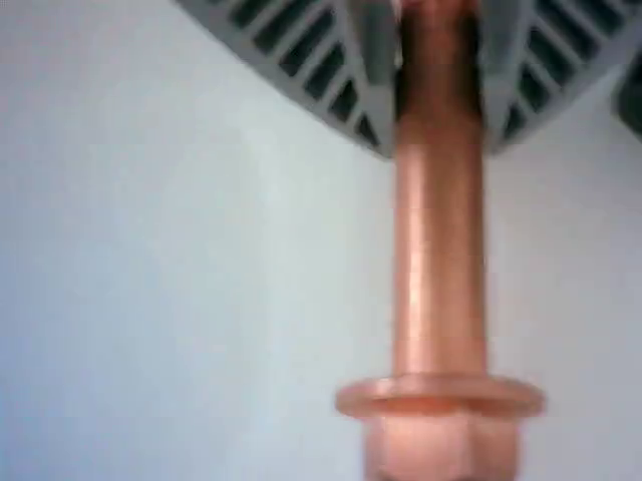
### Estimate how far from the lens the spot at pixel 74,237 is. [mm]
113 mm.

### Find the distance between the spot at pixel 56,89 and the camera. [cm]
10.3 cm.

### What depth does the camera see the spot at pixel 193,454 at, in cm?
13.4 cm.

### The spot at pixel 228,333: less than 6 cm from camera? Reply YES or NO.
NO.

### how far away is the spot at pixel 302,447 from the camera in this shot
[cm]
13.7 cm.

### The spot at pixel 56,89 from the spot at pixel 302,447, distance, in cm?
11.6 cm.

